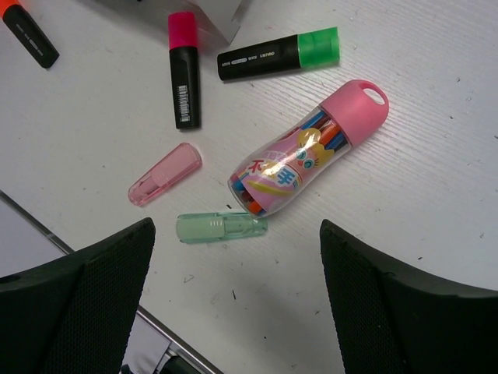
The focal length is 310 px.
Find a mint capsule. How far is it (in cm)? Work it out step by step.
Position in the image: (220, 228)
Opposite edges: (176, 229), (267, 226)
Apparent size = sqrt((267 - 176)^2 + (229 - 226)^2) = 91 px
Physical size: about 8.6 cm
Distance from the camera = focal length * physical size / apparent size = 310 * 8.6 / 91 = 29.3 cm
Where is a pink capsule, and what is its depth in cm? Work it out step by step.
Position in the image: (165, 174)
Opposite edges: (156, 164), (171, 186)
Apparent size = sqrt((171 - 156)^2 + (186 - 164)^2) = 27 px
Physical size: about 2.5 cm
Distance from the camera = focal length * physical size / apparent size = 310 * 2.5 / 27 = 28.7 cm
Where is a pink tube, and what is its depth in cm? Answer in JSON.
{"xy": [307, 152], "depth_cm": 22.4}
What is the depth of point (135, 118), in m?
0.310
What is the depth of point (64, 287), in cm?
7.7
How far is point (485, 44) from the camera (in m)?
0.224
